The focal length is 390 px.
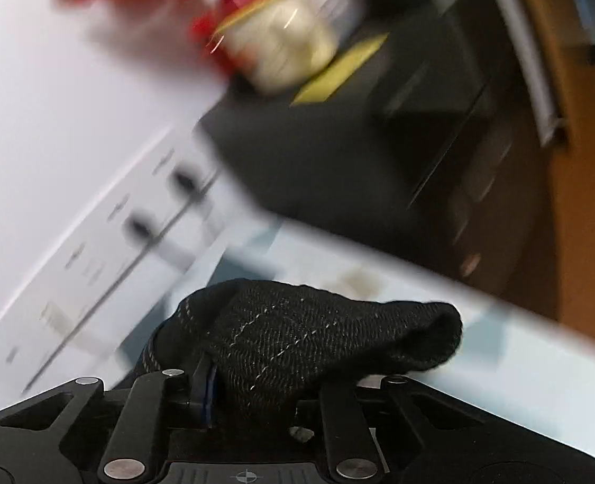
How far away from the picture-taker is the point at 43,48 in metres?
0.374

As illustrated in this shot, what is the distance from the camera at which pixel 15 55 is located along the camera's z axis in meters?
0.359

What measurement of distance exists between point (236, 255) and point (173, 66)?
0.265 metres

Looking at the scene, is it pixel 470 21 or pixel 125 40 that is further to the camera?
pixel 125 40

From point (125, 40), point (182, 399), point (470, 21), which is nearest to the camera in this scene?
point (182, 399)

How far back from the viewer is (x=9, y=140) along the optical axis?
0.376 metres

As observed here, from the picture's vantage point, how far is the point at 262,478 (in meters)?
0.053

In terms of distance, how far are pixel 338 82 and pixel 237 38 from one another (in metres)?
0.109

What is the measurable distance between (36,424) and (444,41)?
357 mm

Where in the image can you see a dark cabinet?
(393,128)

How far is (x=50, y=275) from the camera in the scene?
16.84 inches

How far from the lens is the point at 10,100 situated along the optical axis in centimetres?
36.8

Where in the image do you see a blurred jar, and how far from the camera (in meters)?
(287, 38), 0.300 meters

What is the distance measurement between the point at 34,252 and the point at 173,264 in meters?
0.189

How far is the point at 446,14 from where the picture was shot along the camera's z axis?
0.943 ft

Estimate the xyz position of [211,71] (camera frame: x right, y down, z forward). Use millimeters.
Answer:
(-112, -235, 494)

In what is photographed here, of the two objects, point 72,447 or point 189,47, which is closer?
point 72,447

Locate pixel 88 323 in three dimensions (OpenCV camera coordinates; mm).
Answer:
(-278, 109, 463)

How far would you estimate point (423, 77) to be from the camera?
0.908 ft
